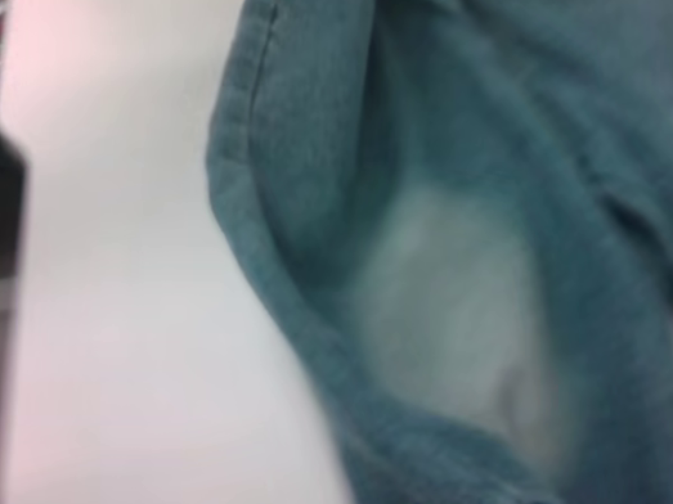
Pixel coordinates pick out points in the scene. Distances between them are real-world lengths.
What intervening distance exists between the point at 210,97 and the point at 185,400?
217mm

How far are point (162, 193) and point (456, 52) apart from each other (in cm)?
18.5

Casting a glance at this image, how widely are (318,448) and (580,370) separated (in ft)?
0.361

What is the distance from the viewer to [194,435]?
32.4cm

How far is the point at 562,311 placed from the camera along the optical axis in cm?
33.4

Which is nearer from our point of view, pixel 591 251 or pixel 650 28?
pixel 591 251

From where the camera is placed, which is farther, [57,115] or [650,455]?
[57,115]

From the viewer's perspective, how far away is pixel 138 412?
0.335 meters

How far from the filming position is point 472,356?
32.7cm

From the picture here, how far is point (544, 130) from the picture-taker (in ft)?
1.294

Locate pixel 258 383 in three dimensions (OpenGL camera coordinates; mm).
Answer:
(-33, -56, -336)

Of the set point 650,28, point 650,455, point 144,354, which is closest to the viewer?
point 650,455

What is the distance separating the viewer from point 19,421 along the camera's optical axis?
34.0 cm

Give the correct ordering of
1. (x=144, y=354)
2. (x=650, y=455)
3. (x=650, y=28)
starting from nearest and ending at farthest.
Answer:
(x=650, y=455), (x=144, y=354), (x=650, y=28)

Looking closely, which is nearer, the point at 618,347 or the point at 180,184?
the point at 618,347

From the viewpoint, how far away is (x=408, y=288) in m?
0.352

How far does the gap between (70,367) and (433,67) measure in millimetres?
253

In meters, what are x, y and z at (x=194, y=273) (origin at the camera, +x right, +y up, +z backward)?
(-0.069, -0.010, -0.384)

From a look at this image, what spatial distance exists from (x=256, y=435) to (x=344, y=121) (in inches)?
6.45

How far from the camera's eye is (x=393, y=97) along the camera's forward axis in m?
0.439

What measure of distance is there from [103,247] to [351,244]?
0.130 m

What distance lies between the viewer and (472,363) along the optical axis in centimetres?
32.5

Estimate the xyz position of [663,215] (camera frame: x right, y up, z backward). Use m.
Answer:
(0.147, 0.017, -0.349)
